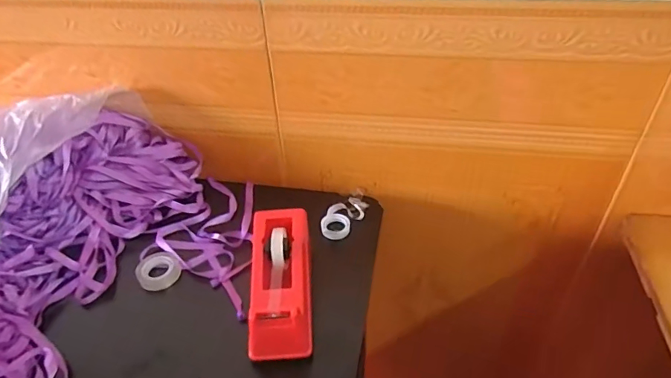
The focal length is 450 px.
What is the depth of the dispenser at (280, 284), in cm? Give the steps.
Opposite edges: (280, 208), (280, 360)
Actual size ≈ 15.7 cm
Size in the image = 360 - 208 = 152 px
Distance = focal length · actual size / size in the image = 450 · 15.7 / 152 = 46.5 cm
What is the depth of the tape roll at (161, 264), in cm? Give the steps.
Opposite edges: (134, 272), (181, 272)
Actual size ≈ 5.5 cm
Size in the image = 181 - 134 = 47 px
Distance = focal length · actual size / size in the image = 450 · 5.5 / 47 = 52.7 cm
